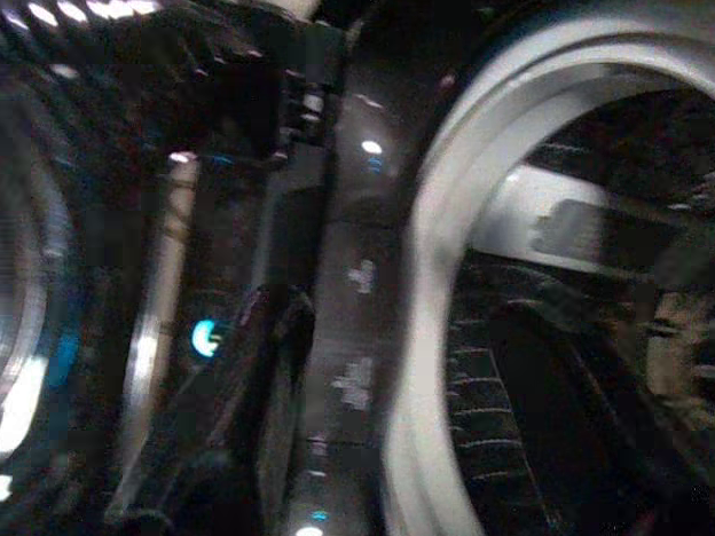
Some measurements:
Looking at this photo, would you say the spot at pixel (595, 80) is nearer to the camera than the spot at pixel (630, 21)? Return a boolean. false
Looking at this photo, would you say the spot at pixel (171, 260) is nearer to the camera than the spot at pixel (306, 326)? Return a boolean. false
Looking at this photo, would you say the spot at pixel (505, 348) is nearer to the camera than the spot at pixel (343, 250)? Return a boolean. true
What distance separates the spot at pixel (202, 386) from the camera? approx. 0.066 metres
